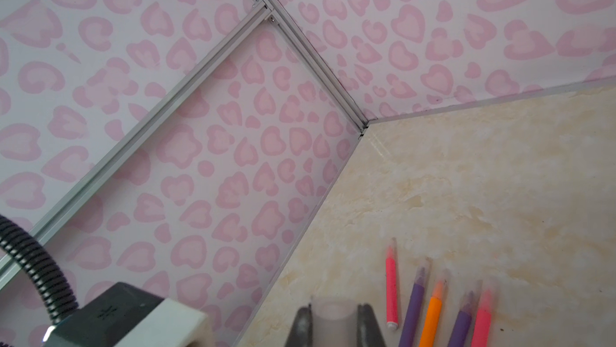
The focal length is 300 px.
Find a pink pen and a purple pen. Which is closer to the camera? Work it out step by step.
Pink pen: pixel (391, 246), depth ≈ 49.6 cm
Purple pen: pixel (417, 296), depth ≈ 40.3 cm
Depths: 40.3 < 49.6
Closer: purple pen
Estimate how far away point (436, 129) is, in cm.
62.5
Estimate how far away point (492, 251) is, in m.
0.39
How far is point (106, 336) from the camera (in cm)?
10.2
